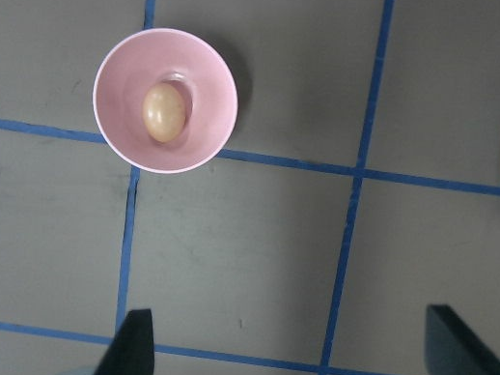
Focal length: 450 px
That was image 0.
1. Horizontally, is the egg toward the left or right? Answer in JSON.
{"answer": "left"}
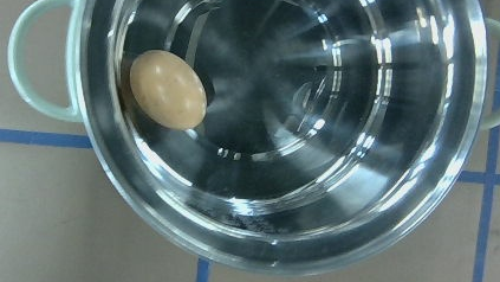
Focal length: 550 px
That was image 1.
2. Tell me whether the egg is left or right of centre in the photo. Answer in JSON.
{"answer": "left"}
